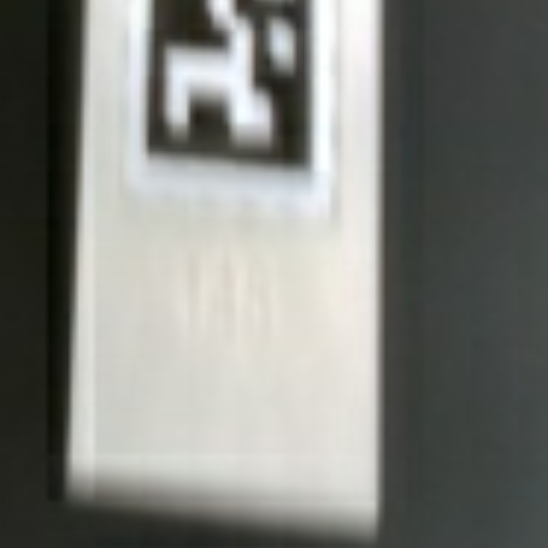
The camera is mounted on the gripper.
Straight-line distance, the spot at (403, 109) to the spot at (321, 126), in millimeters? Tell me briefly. Estimated: 40 mm.
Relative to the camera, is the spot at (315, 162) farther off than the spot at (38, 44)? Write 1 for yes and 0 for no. 0
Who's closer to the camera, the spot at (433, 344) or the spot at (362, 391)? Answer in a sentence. The closer one is the spot at (362, 391).
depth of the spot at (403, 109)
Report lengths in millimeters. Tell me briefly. 148 mm, roughly.
